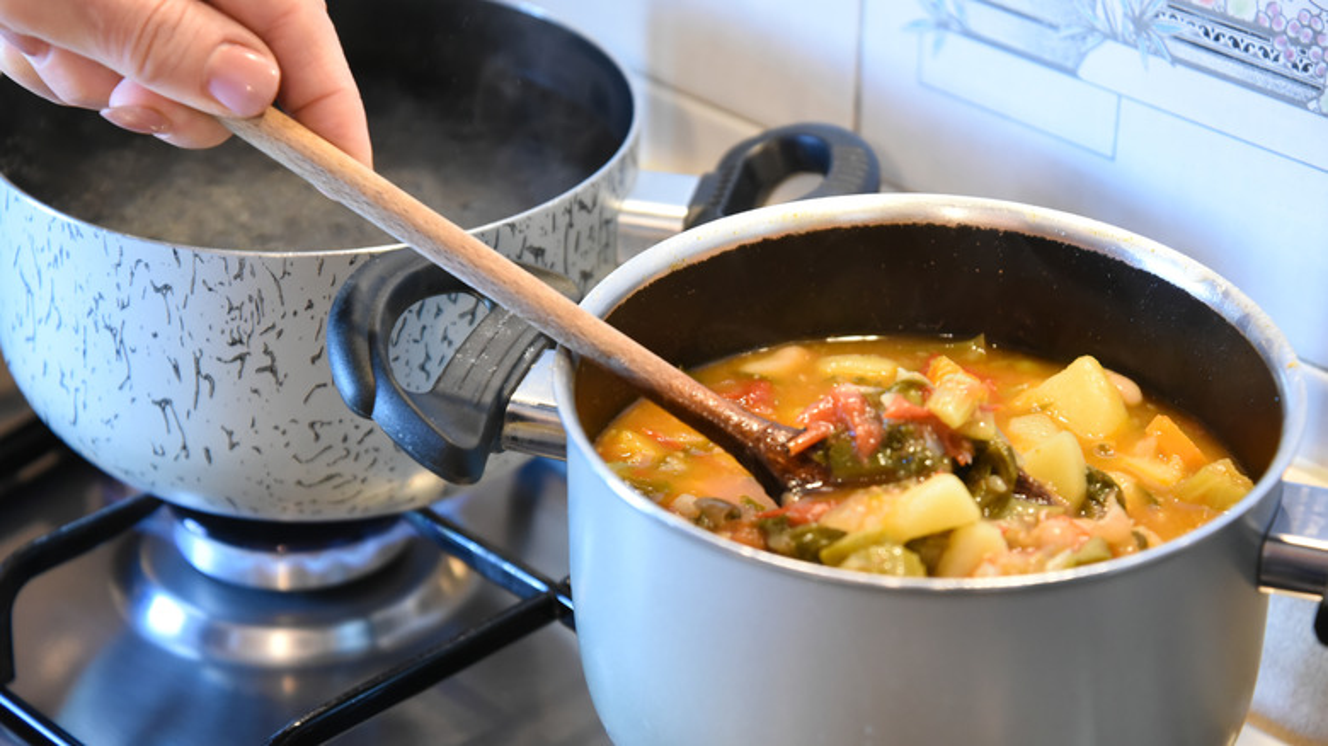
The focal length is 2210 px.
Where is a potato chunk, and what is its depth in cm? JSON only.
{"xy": [906, 510], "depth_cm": 55.9}
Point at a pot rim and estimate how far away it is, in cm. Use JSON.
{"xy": [952, 215], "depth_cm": 64.3}
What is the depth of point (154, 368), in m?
0.676
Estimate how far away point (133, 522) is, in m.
0.765
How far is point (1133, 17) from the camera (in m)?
0.695
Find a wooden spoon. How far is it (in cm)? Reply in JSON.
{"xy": [535, 304], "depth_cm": 57.7}
